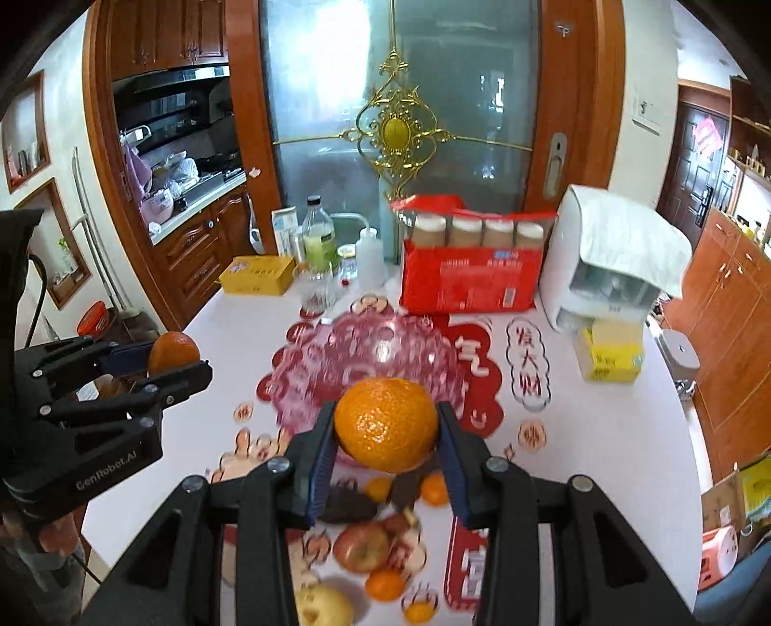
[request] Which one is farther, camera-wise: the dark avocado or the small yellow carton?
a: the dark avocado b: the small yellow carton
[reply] b
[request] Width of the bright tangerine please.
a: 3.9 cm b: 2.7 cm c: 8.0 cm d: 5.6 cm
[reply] a
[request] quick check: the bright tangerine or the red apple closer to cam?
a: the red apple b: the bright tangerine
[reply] b
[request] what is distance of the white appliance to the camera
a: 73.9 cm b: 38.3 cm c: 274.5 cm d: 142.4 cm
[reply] b
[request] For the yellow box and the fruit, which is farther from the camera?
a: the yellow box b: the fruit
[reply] a
